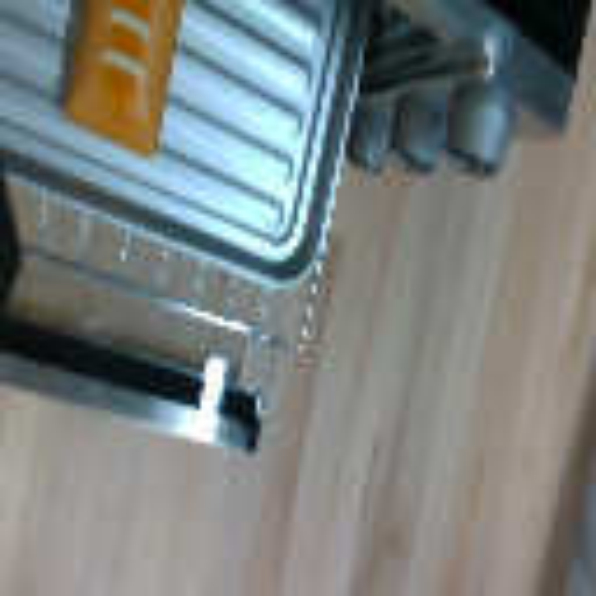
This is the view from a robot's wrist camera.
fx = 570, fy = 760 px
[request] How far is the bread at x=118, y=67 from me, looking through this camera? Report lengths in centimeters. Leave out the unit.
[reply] 29.6
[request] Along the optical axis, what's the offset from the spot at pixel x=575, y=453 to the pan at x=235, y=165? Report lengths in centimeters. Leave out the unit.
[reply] -23.1
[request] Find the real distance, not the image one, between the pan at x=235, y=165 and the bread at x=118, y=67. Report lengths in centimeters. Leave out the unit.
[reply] 8.0
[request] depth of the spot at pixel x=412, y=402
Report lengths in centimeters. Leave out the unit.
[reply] 50.7
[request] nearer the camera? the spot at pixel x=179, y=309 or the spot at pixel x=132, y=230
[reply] spot at pixel x=132, y=230
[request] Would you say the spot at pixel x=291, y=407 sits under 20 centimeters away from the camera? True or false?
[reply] false
